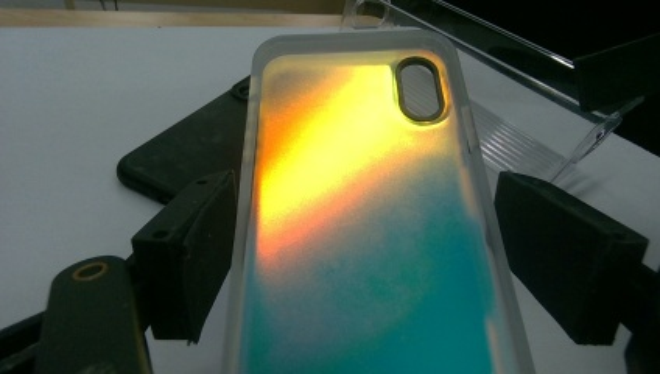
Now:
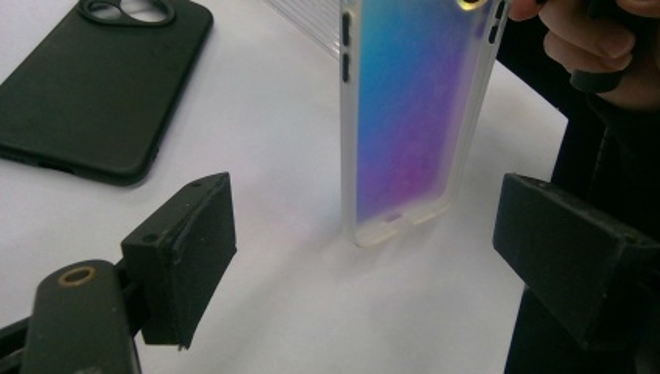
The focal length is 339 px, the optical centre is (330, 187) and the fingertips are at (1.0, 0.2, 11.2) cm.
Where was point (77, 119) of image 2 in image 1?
[201, 166]
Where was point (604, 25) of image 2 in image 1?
out of view
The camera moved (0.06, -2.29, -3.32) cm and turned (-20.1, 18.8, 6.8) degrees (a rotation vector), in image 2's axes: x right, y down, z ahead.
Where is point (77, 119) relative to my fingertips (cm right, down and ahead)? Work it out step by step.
Same point in image 1: (201, 166)
Lens distortion: small
Without the rotation = (201, 166) rotated by (20.1, -18.8, -6.8) degrees = (16, 47)
Parallax in y = 47 - 119 = -72 px
Pixels from centre = 47 - 187 = -140 px
Depth = (focal length * move down - pixels from centre * move ahead) / parallax = (339 * (-2.29) - (-140) * (-3.32)) / (-72) = (-776.31 - 464.8) / (-72) = -1241.11 / (-72) = 17.2 cm
Right of the camera: about -13.0 cm
Down from the camera: about -3.5 cm
From the fingertips = (right, down, depth) - fingertips = (-13.0, -3.5, 17.2) - (1.0, 0.2, 11.2) = (-14.0, -3.7, 6.0) cm
Between the fingers? no
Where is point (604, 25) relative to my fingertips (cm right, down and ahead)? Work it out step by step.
Same point in image 1: out of view, so can't triangulate
Depth: about 16.2 cm
Right of the camera: about 13.3 cm
Down from the camera: about -7.8 cm
From the fingertips = (right, down, depth) - fingertips = (13.3, -7.8, 16.2) - (1.0, 0.2, 11.2) = (12.3, -8.0, 5.0) cm
Between the fingers? no
